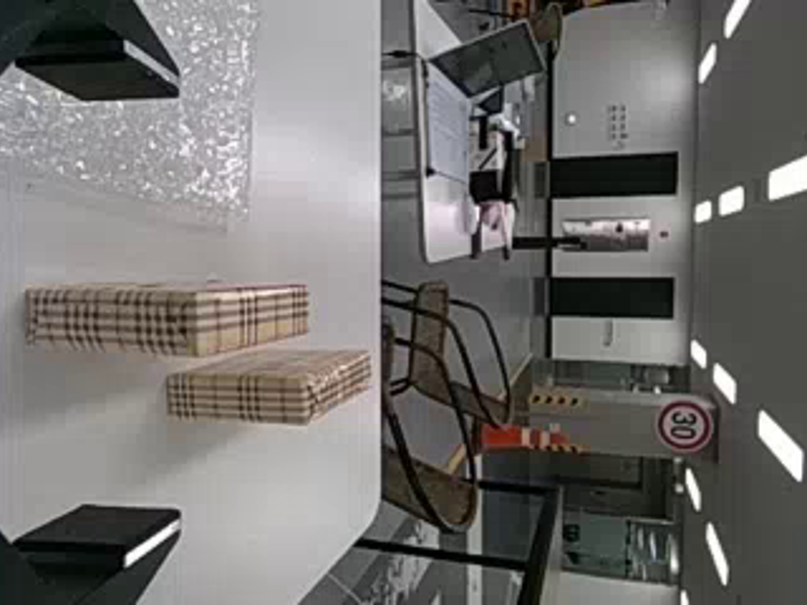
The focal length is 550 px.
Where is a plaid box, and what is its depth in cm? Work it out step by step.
Pixel: (170, 316)
Opposite edges: (166, 354), (167, 286)
Apparent span = √((167 − 166)² + (354 − 286)²) = 68 px
Real span ≈ 3.1 cm
Distance = focal length × real span ÷ apparent span = 550 × 3.1 ÷ 68 = 25.1 cm
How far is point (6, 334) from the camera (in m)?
0.265
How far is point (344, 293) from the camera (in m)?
0.622
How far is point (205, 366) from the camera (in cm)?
38.9
